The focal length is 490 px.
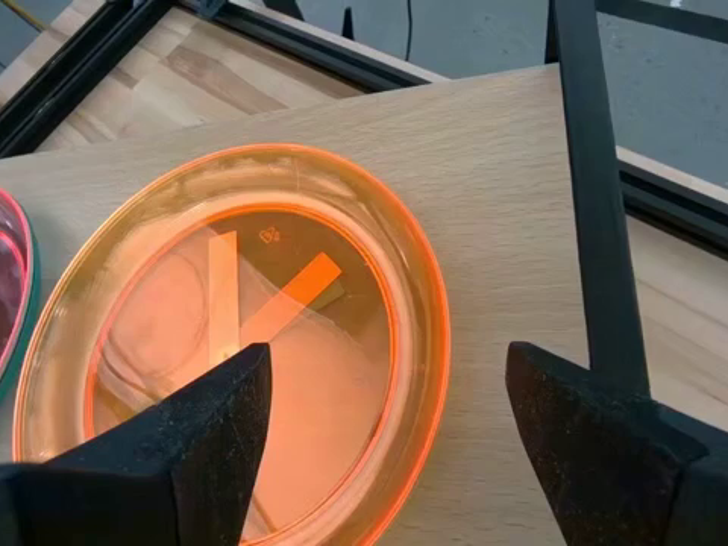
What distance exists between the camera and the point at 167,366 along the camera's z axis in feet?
0.597

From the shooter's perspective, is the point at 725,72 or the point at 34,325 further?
the point at 725,72

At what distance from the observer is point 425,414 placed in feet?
0.467

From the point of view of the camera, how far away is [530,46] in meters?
1.319

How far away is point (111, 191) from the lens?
0.743ft

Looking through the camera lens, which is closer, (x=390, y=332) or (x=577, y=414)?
(x=577, y=414)

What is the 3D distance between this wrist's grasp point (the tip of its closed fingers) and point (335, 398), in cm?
5.9

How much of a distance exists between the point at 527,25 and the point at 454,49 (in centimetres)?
20.1

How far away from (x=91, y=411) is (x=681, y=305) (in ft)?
0.959

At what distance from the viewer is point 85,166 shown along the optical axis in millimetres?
238

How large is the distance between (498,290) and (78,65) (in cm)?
57.1

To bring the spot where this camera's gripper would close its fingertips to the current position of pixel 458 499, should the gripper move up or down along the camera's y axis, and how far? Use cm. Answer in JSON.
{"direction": "down", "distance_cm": 4.4}

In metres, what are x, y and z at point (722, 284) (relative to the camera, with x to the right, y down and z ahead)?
(0.193, 0.006, 0.268)

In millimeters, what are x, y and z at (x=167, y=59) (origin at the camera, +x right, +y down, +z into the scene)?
(-207, -225, 508)

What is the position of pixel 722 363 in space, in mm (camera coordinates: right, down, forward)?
(183, 46, 254)

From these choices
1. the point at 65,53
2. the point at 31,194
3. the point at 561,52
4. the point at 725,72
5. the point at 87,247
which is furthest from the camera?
the point at 725,72

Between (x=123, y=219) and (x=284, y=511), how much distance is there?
130 mm

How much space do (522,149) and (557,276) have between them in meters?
0.050

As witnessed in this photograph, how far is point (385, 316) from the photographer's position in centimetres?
16.6

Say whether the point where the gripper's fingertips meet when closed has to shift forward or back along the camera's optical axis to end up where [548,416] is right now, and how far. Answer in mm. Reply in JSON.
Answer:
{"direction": "back", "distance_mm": 21}

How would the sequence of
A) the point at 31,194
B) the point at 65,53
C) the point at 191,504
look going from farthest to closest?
the point at 65,53 > the point at 31,194 > the point at 191,504

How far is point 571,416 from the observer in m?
0.082

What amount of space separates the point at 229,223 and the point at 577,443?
154mm

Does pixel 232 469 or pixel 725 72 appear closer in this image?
pixel 232 469

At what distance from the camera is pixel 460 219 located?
0.172m

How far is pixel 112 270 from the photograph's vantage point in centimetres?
19.8

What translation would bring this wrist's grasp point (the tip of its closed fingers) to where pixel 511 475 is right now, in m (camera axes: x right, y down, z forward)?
(0.033, 0.036, 0.024)
